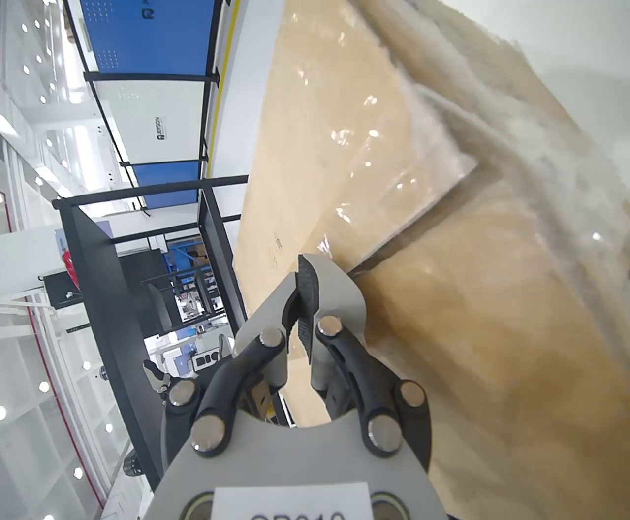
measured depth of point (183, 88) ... 227.9cm.
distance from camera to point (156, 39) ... 174.3cm.
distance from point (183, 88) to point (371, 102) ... 306.3cm.
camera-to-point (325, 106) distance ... 9.7cm.
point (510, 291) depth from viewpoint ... 6.3cm.
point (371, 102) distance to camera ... 7.8cm.
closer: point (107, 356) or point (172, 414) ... Point (172, 414).
